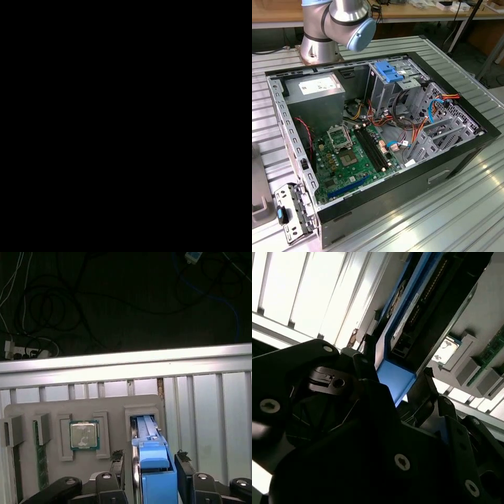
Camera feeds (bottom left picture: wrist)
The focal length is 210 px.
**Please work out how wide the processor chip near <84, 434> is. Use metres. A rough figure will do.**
0.04

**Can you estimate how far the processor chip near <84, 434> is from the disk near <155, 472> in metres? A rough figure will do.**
0.15

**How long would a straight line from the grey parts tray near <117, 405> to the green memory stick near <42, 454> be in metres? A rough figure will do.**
0.11

